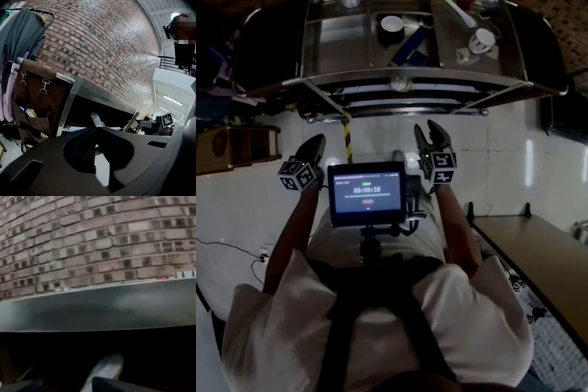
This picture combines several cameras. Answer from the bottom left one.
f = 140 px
- distance camera to the spot at pixel (179, 227): 26.0 in
- distance camera to the pale slipper near (103, 373): 15.6 in
- distance camera to the spot at pixel (102, 212): 28.0 in
- distance camera to the spot at pixel (94, 259): 29.4 in
- distance camera to the spot at pixel (7, 221): 31.5 in
